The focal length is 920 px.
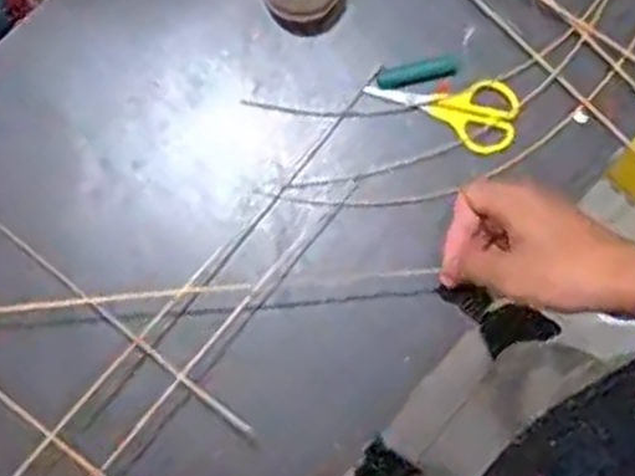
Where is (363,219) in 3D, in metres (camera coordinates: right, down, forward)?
(0.033, -0.015, 0.668)

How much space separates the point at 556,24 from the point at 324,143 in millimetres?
196

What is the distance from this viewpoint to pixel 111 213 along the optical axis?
65.4 cm

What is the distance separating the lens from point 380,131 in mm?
676

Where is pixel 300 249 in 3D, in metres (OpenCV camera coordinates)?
(-0.013, 0.007, 0.662)

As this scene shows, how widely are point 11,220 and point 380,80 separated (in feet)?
0.940

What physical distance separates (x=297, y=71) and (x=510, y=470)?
0.320 metres

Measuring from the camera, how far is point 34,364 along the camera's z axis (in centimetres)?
63.9

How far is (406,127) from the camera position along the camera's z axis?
674mm

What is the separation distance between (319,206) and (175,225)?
0.344 ft

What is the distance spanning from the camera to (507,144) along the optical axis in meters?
0.668

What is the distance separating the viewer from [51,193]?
654 millimetres

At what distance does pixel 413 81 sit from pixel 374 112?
38mm

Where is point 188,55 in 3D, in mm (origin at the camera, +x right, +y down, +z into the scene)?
(-96, -136, 668)

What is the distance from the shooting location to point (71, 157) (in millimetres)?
657

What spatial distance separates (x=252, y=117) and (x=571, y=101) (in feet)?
0.780

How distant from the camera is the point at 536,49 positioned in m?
0.681

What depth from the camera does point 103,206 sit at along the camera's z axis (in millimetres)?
655
